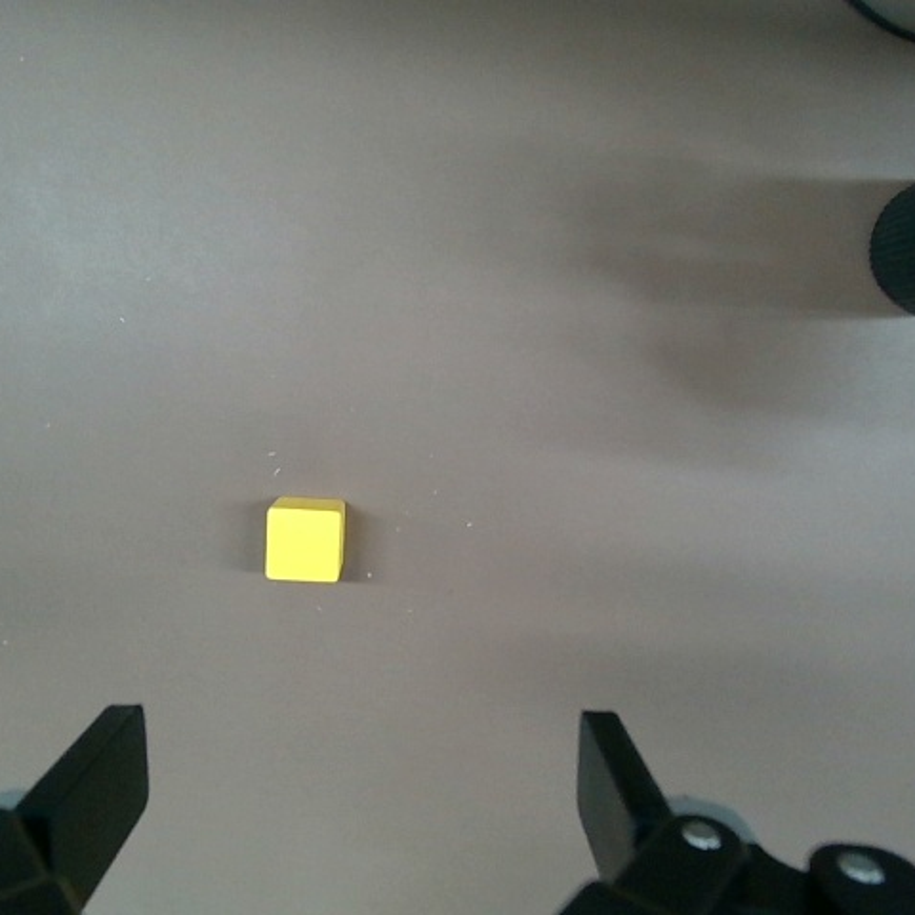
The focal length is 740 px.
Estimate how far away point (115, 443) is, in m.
0.54
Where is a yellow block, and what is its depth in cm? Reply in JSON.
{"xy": [305, 528], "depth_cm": 48.5}
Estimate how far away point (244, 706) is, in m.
0.56
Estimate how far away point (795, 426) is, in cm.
53.7
